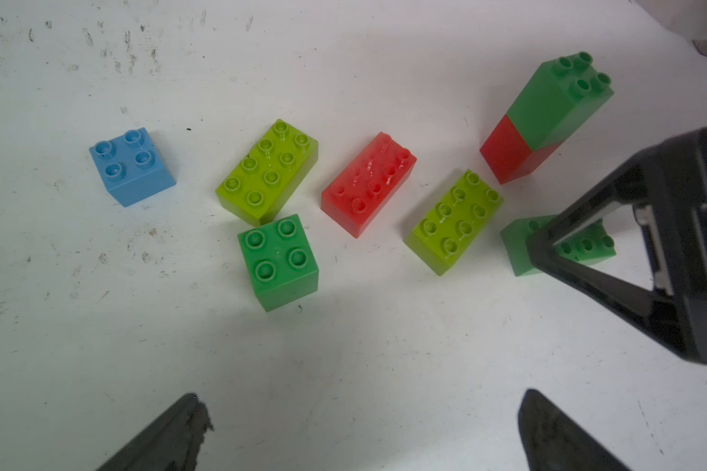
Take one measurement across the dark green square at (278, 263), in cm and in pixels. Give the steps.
Real span ≈ 3.0 cm
Edge pixels: (250, 274), (311, 251)
Span in pixels = √((311 − 250)² + (274 − 251)²) = 65 px
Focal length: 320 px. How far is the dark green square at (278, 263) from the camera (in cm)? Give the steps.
Depth = focal length × real span / span in pixels = 320 × 3.0 / 65 = 14.8 cm
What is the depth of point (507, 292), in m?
0.209
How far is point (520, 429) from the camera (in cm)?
9.5
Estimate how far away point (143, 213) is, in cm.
19.4
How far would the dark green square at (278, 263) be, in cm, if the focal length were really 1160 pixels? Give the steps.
Depth = focal length × real span / span in pixels = 1160 × 3.0 / 65 = 53.5 cm
